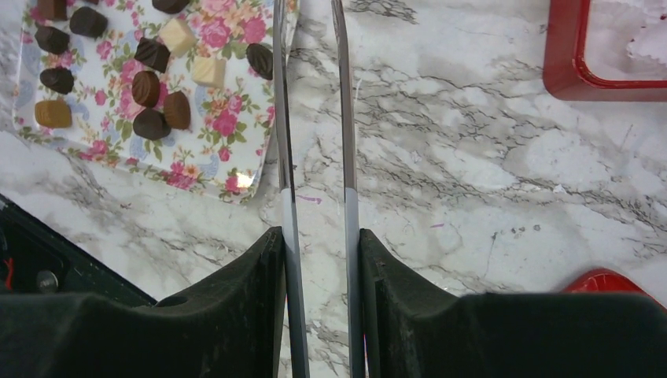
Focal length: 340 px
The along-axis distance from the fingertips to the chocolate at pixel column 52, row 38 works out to 26.3 cm.
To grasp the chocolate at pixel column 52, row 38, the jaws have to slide left.
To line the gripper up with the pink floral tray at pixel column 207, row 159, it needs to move 12.4 cm to the left.
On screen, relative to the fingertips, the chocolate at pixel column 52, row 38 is higher.
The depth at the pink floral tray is 34.5 cm.
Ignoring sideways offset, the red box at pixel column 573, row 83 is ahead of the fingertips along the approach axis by 13.3 cm.
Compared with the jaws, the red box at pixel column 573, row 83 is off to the right.
